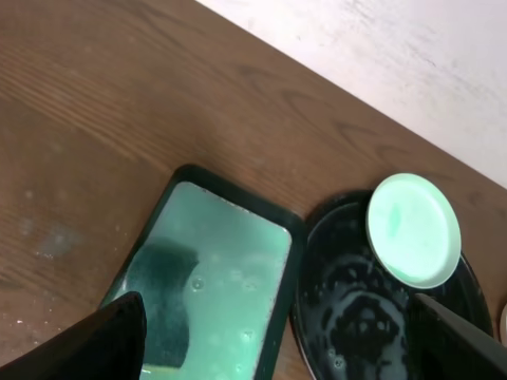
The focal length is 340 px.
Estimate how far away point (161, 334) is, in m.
0.338
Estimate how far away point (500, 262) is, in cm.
65.4
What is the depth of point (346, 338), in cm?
44.6
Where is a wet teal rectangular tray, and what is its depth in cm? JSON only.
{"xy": [211, 268], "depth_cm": 40.8}
